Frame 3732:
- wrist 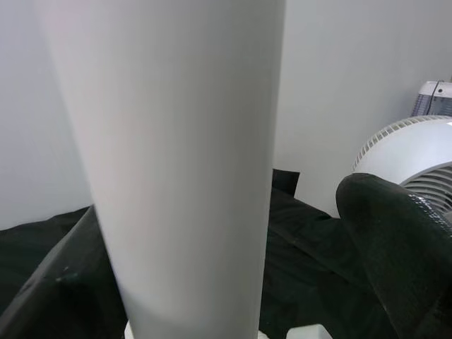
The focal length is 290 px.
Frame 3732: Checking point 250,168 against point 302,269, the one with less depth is point 250,168.
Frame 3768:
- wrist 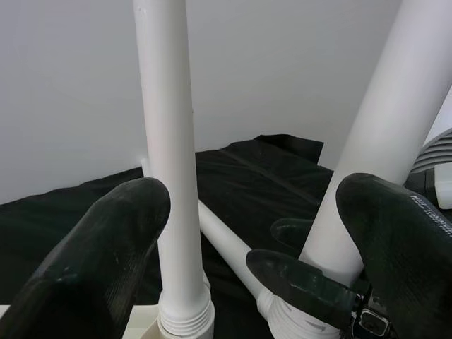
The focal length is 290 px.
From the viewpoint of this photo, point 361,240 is 3.4 inches away.
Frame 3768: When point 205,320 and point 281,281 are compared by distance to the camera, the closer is point 281,281.
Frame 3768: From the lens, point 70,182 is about 23.0 inches away.
